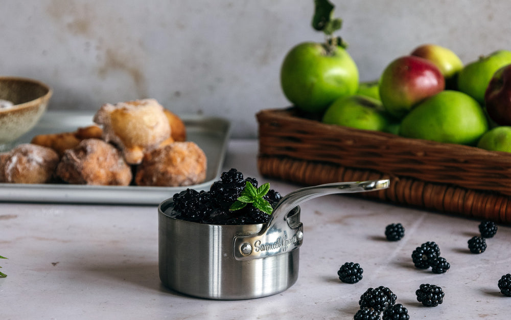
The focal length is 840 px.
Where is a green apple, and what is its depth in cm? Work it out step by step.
Position in the image: (446, 120)
Endpoints: (401, 122), (485, 116)
Size in the image = √((485 - 401)² + (122 - 116)²) = 84 px
True size ≈ 8.0 cm
Distance from the camera = focal length × true size / size in the image = 840 × 8.0 / 84 = 80.0 cm
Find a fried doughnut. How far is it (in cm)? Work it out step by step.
Position in the image: (94, 165)
Endpoints: (60, 162), (130, 168)
Size in the image = √((130 - 60)² + (168 - 162)²) = 70 px
True size ≈ 6.9 cm
Distance from the camera = focal length × true size / size in the image = 840 × 6.9 / 70 = 82.8 cm
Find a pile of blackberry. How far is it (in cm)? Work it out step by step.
Position in the image: (221, 202)
Endpoints: (174, 205), (280, 197)
Size in the image = √((280 - 174)² + (205 - 197)²) = 106 px
True size ≈ 7.5 cm
Distance from the camera = focal length × true size / size in the image = 840 × 7.5 / 106 = 59.4 cm
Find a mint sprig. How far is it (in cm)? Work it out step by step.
Position in the image: (253, 198)
Endpoints: (230, 206), (267, 192)
Size in the image = √((267 - 230)² + (206 - 192)²) = 40 px
True size ≈ 2.7 cm
Distance from the camera = focal length × true size / size in the image = 840 × 2.7 / 40 = 56.7 cm
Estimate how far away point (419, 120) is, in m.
0.818
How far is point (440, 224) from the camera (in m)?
0.771
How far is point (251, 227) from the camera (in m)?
0.576
